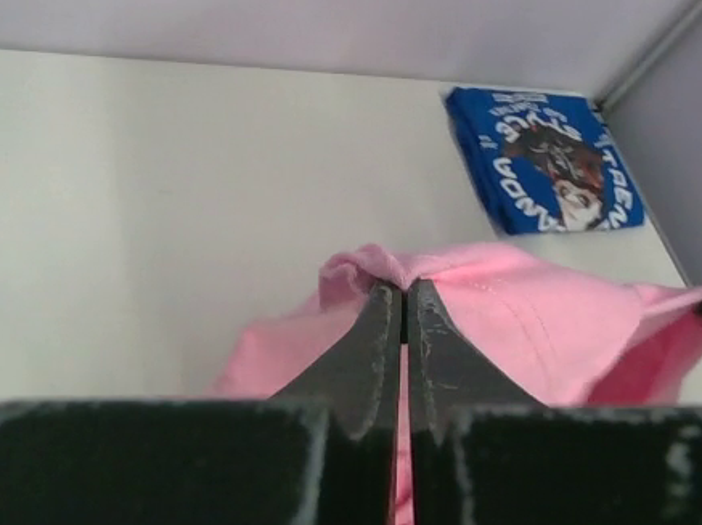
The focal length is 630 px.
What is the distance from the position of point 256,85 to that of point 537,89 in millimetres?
455

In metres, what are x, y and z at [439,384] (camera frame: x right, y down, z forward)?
(0.012, 0.017, 0.086)

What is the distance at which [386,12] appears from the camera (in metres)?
0.721

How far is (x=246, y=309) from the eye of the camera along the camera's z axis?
1.942 ft

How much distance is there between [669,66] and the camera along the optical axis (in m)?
0.884

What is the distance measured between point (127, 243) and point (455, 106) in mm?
449

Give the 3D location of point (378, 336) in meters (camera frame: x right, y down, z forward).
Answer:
(0.005, 0.012, 0.107)

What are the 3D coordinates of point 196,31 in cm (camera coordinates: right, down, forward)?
(-16.7, -25.1, 68.3)

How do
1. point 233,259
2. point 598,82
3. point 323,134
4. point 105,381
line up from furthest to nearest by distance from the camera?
point 598,82, point 323,134, point 233,259, point 105,381

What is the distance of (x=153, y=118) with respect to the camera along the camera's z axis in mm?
660

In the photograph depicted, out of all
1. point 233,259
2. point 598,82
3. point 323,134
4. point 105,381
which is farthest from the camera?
point 598,82

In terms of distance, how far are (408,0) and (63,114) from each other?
15.40 inches

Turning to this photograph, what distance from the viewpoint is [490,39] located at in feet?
2.656

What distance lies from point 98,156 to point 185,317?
184 millimetres

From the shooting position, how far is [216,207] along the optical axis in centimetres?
63.4

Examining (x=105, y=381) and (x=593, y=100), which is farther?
(x=593, y=100)

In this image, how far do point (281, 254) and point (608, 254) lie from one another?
432 mm

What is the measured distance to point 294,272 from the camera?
24.70 inches

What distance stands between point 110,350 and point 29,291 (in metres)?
0.081

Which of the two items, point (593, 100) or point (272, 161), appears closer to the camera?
point (272, 161)

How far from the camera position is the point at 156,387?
53.4cm

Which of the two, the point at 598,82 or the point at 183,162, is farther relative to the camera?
the point at 598,82

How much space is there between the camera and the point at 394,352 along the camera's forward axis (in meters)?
0.100
